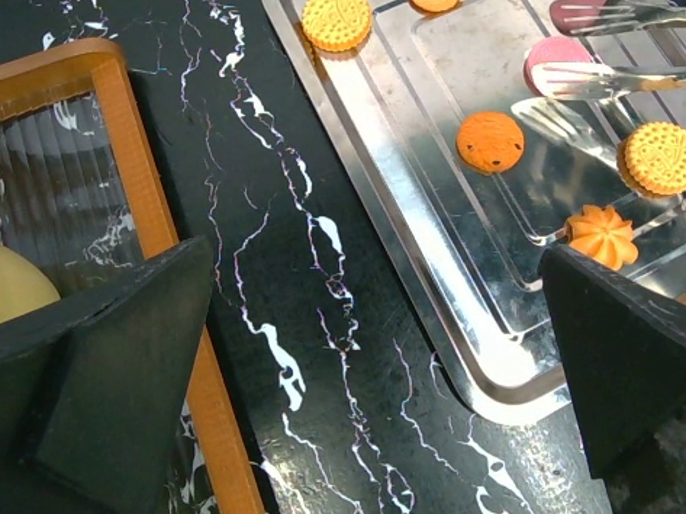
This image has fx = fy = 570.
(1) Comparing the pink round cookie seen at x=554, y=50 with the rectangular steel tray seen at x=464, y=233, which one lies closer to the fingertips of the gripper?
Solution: rectangular steel tray
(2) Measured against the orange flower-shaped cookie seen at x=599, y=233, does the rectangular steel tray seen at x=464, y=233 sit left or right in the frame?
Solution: left
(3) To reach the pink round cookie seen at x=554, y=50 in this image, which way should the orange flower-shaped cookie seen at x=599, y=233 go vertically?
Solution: up
